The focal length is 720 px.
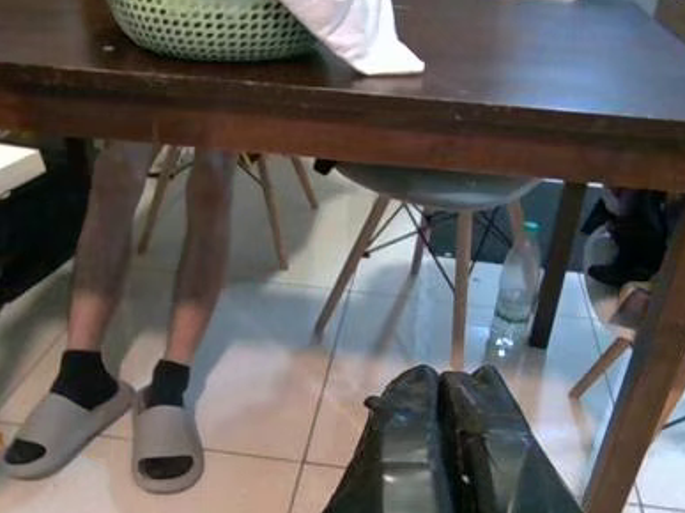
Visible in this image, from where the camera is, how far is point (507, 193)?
121.7 centimetres

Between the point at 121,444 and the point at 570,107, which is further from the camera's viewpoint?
the point at 121,444

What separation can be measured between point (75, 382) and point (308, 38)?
75.2 centimetres

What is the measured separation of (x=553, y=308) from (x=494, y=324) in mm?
128

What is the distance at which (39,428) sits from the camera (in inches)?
44.46

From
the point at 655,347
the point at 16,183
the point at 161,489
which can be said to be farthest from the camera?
the point at 16,183

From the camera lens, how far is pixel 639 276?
0.965 m

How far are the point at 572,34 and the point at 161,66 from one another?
54.6 centimetres

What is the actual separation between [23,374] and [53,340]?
111mm

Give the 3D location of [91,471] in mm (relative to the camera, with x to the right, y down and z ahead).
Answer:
(-406, 350, 1163)

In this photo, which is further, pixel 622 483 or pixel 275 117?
pixel 622 483

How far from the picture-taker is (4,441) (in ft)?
3.946

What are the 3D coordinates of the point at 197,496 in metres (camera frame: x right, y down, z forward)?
(-0.229, 0.383, 1.133)

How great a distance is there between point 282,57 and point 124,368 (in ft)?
2.789

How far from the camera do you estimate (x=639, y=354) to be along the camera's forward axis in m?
0.822

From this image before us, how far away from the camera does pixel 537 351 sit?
5.004ft

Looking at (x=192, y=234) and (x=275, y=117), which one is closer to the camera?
(x=275, y=117)

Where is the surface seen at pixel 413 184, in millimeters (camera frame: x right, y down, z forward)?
(125, -122, 1260)

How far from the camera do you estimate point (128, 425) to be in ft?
4.127

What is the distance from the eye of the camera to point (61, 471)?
1.157m

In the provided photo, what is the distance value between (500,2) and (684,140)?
1.810ft

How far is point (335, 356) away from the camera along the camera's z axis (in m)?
1.475

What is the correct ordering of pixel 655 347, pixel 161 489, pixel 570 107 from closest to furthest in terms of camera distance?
pixel 570 107 < pixel 655 347 < pixel 161 489
